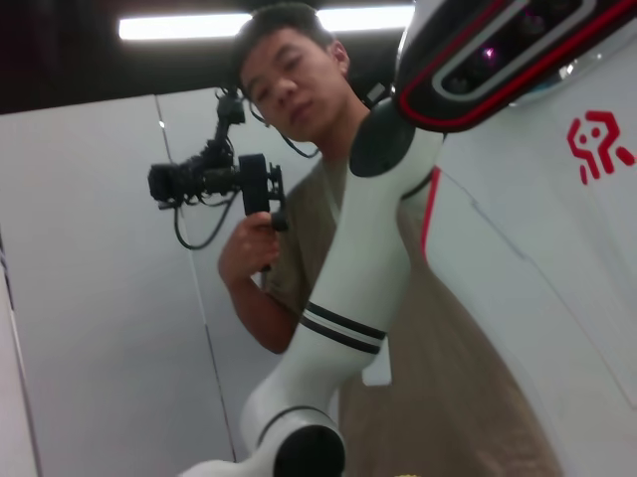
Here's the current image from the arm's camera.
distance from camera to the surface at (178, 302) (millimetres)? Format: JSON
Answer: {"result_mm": 1351}
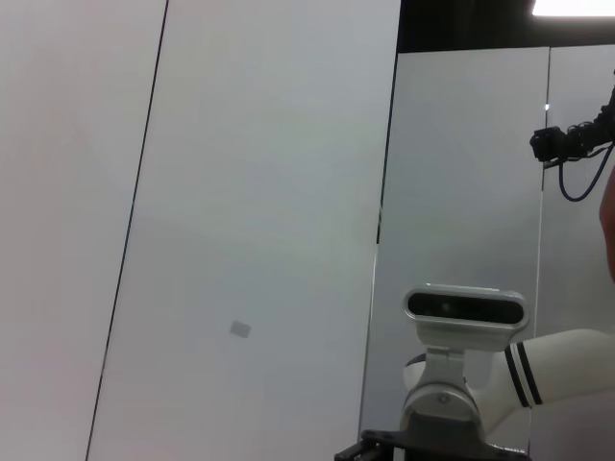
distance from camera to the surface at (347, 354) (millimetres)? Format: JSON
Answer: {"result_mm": 838}
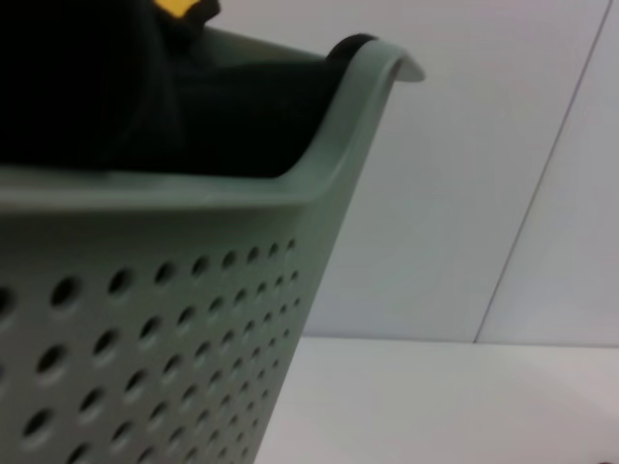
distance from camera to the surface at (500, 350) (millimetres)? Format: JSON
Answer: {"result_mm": 875}
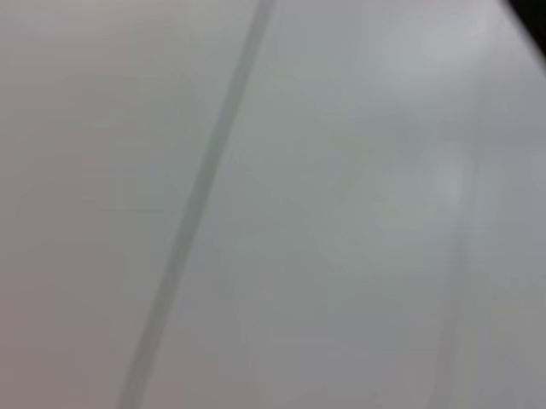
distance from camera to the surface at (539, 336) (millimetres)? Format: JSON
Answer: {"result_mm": 793}
